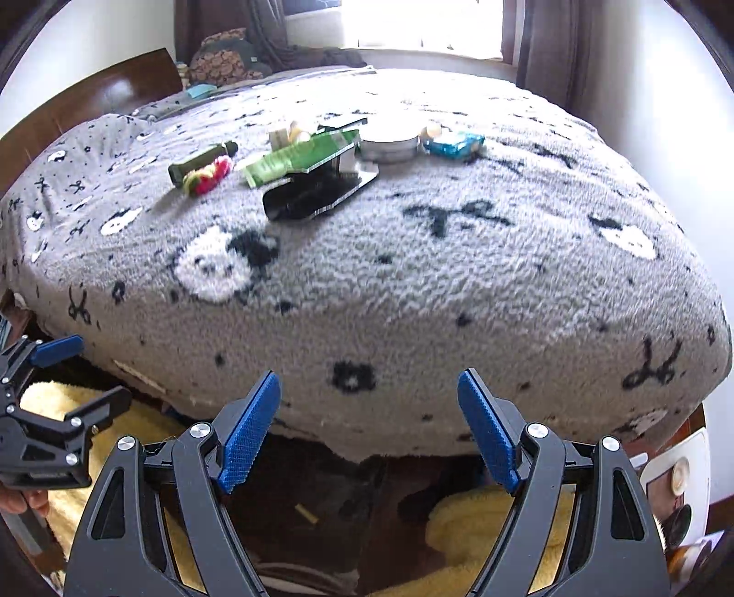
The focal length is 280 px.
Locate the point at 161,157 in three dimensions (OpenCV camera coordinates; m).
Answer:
(-0.451, -0.317, 0.439)

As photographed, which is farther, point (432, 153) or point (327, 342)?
point (432, 153)

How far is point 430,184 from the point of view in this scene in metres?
0.24

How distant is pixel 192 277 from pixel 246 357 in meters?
0.08

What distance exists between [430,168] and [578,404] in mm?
253

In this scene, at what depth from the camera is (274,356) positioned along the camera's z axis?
17.6 cm

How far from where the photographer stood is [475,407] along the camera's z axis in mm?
90

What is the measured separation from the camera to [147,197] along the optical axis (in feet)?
0.98

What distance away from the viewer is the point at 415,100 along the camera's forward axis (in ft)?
1.55

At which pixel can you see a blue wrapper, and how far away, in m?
[454, 144], 0.269 m

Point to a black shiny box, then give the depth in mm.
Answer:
(316, 193), 219 mm

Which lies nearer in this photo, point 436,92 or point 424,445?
point 424,445

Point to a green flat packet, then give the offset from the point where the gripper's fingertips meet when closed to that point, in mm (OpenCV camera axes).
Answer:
(303, 156), offset (-72, -201, 156)

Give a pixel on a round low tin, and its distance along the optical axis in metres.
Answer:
(390, 140), 0.256 metres

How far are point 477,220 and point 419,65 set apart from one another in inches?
66.43

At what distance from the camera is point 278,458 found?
1.702 ft

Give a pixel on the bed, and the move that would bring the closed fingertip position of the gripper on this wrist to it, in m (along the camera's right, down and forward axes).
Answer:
[413,284], offset (0.027, -0.047, 0.039)

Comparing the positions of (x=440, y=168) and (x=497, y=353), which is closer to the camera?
(x=497, y=353)

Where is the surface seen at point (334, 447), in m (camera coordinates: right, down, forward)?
(-0.033, 0.150, 0.264)

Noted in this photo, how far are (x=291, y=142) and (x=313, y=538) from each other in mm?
678

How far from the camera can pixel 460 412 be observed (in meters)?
0.18

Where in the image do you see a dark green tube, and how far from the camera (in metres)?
[202,163], 0.285 metres

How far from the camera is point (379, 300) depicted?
0.548ft
